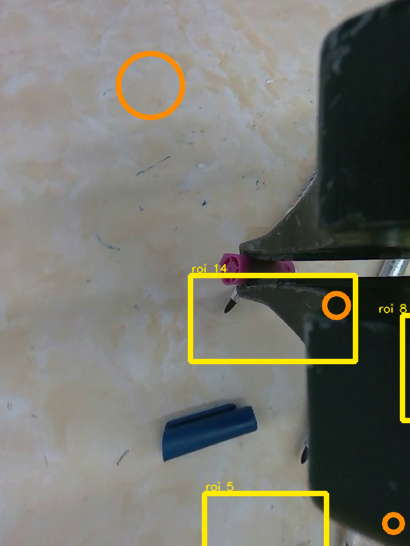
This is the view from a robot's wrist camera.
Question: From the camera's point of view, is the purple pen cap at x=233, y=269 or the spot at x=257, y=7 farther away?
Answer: Probably the spot at x=257, y=7.

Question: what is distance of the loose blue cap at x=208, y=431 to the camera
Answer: 0.144 m from the camera.

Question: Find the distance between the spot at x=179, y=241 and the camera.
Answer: Estimated at 0.184 m.

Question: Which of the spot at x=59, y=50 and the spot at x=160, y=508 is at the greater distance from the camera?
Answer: The spot at x=59, y=50 is deeper.

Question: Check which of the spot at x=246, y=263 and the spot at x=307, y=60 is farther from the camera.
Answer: The spot at x=307, y=60, it's more distant.

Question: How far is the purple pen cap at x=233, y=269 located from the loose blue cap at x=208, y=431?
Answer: I'd say 0.071 m.

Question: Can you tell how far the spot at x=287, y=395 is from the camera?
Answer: The spot at x=287, y=395 sits about 0.159 m away.

